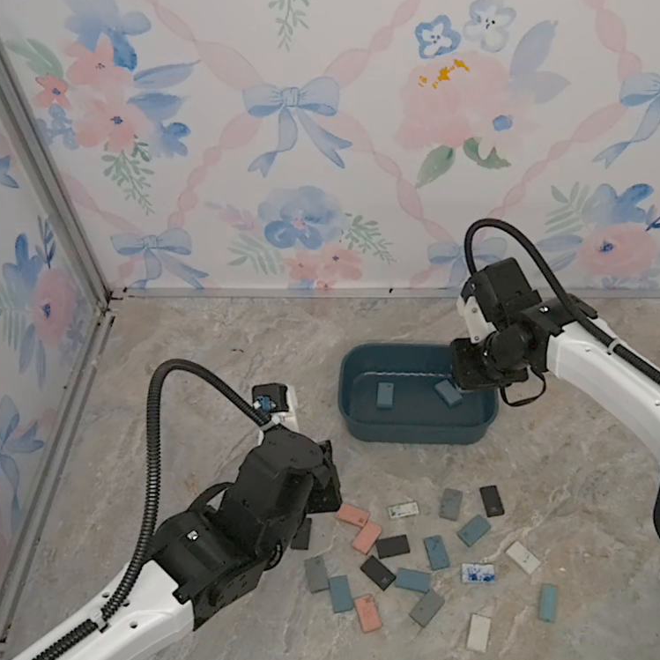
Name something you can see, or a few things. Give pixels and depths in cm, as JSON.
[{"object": "black eraser", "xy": [490, 497], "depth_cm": 96.5}, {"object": "teal eraser", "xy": [548, 594], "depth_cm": 87.2}, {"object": "grey eraser", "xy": [450, 509], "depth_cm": 95.0}, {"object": "grey-green eraser bottom", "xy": [426, 608], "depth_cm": 86.3}, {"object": "black eraser", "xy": [374, 569], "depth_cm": 89.9}, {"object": "grey eraser", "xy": [316, 568], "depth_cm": 90.0}]
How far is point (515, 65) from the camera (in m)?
0.940
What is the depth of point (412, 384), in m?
1.084
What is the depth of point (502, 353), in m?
0.792
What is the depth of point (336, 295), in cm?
123.7
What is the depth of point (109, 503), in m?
0.963
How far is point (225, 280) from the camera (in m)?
1.241
